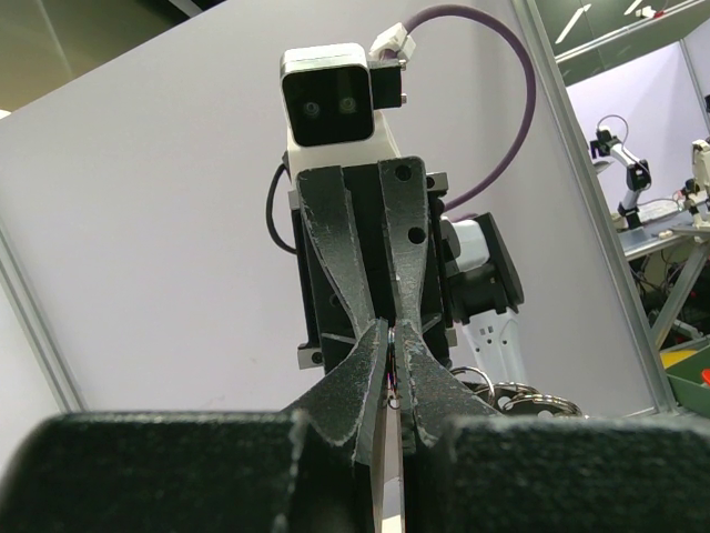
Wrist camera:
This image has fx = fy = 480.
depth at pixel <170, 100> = 2.8 ft
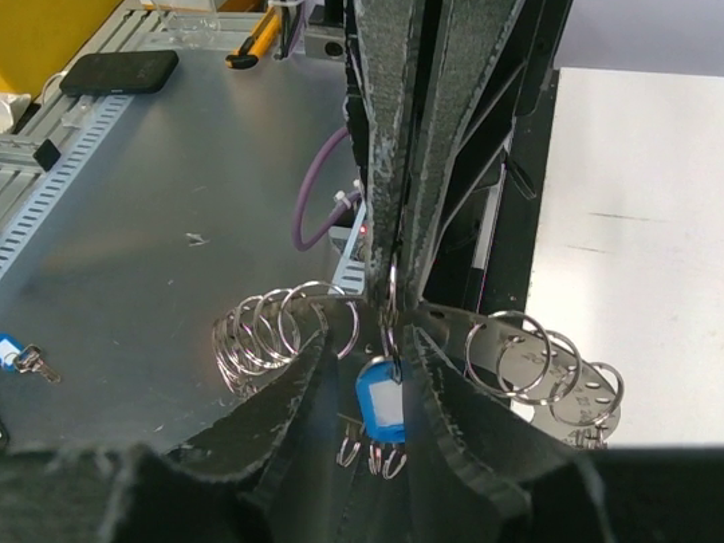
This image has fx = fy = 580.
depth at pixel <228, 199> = 1.9 ft
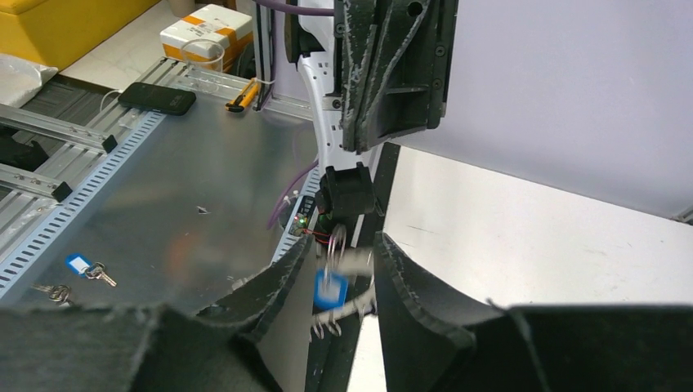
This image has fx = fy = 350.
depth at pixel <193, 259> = 1.8 ft
